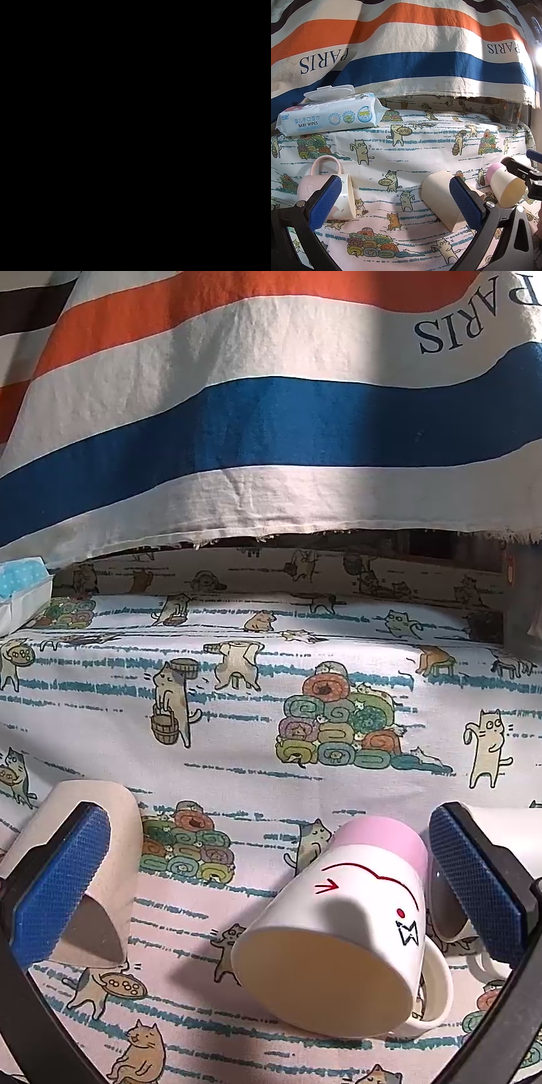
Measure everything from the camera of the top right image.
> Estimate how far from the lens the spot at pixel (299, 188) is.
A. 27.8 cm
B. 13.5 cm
B
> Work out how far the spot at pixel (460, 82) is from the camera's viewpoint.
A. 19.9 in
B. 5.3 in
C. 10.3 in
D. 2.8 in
C
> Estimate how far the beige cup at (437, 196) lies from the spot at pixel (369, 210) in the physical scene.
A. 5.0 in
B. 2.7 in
A
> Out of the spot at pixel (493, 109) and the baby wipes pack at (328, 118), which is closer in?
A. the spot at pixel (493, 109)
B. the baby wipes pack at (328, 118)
B
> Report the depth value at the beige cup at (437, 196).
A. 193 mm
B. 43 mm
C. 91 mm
A
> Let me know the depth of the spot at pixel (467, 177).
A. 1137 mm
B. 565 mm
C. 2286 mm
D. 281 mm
D
